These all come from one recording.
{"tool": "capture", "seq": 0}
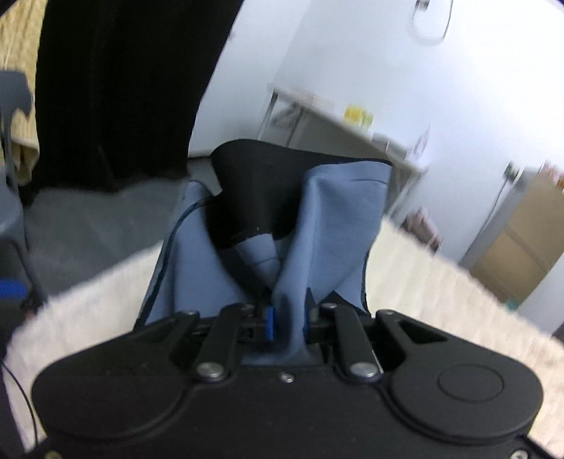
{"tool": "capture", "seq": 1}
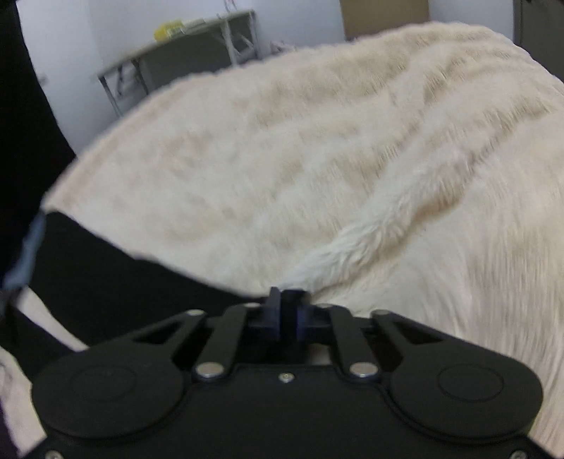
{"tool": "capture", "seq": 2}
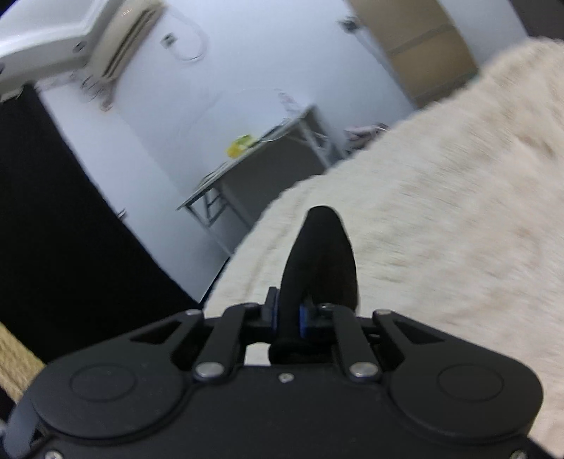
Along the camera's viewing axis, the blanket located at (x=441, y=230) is 319 millimeters out.
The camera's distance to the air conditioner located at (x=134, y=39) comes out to 1259 millimeters.
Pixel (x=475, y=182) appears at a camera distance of 324 millimeters.
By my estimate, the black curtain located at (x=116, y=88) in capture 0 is 933 millimeters from the camera.
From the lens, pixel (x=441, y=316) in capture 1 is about 95 millimeters away.
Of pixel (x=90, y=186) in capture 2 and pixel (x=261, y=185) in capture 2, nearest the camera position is pixel (x=90, y=186) in capture 2.
